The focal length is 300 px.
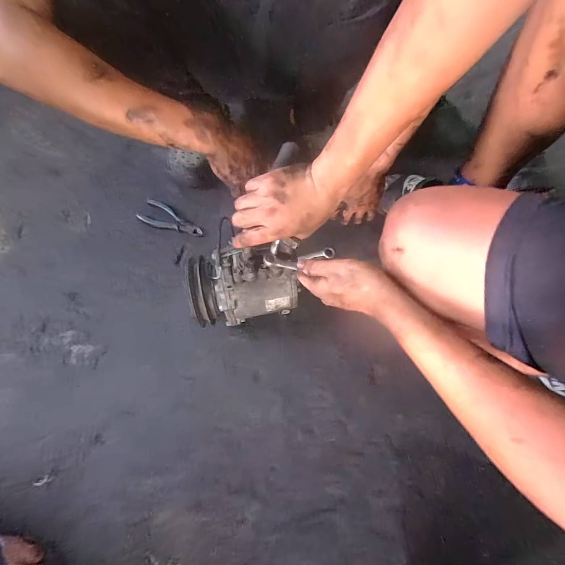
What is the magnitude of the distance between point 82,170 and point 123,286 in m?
0.35

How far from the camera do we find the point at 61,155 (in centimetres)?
75.5

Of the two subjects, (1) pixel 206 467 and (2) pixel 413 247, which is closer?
(2) pixel 413 247

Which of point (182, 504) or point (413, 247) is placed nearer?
point (413, 247)

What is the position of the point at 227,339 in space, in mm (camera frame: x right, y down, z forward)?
(-106, 110, 582)

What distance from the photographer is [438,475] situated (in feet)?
1.62

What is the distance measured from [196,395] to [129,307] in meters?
0.23

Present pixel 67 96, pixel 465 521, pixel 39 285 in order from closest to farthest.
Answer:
pixel 67 96, pixel 465 521, pixel 39 285

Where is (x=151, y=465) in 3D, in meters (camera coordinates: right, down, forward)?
(-0.216, 0.301, 0.494)

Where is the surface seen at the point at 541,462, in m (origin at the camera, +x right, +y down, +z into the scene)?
(0.194, 0.135, 0.225)

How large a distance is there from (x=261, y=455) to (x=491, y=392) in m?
0.39

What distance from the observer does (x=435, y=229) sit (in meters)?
0.32

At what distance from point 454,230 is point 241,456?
18.62 inches

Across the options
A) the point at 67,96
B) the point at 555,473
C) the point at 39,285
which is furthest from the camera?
the point at 39,285

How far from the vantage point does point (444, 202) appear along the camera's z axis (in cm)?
32.5

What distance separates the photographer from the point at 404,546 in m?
0.47

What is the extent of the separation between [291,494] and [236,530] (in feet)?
0.33

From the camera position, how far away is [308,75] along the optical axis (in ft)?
2.00

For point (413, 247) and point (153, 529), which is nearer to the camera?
point (413, 247)

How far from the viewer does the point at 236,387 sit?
1.818 ft

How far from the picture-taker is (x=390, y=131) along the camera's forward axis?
0.966 ft

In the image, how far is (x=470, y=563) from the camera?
44.6cm

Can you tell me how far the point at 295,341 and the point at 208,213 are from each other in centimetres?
34.8
